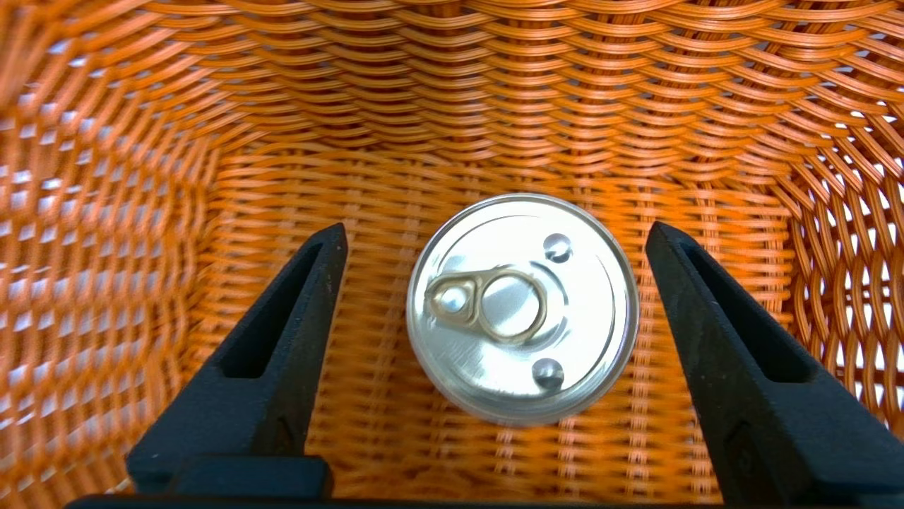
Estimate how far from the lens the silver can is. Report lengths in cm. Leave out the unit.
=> 13.7
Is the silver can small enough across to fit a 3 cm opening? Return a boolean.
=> False
